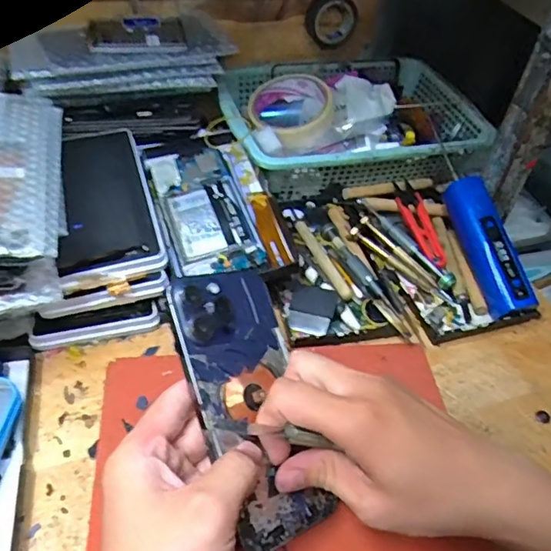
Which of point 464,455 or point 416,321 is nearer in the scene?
point 464,455

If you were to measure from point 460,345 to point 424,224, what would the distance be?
127 mm

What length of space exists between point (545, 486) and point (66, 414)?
0.312 meters

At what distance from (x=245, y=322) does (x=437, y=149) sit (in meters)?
0.310

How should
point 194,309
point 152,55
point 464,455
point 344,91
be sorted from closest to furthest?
point 464,455, point 194,309, point 152,55, point 344,91

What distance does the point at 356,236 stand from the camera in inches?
20.29

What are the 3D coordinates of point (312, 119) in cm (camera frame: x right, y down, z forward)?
(4.1, -17.5, 61.2)

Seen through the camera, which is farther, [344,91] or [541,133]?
[344,91]

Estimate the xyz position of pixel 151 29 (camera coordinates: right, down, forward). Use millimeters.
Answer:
(-117, -232, 514)

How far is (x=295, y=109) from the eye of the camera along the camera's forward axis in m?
0.624

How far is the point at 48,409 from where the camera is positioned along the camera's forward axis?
394 mm

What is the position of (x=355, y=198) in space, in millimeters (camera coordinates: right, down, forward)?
(82, -79, 553)

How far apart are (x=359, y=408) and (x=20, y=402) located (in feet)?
0.785

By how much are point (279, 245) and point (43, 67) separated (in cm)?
25.0

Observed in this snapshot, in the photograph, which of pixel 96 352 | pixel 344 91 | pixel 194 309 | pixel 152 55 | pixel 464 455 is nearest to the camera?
pixel 464 455

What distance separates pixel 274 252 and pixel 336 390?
0.178m

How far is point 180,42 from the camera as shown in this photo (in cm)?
49.7

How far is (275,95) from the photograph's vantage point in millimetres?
619

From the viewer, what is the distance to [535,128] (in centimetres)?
45.0

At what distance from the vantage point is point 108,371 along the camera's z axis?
419mm

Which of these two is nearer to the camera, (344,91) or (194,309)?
(194,309)

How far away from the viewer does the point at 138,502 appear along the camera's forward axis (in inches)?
9.49

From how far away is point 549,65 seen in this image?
0.419m
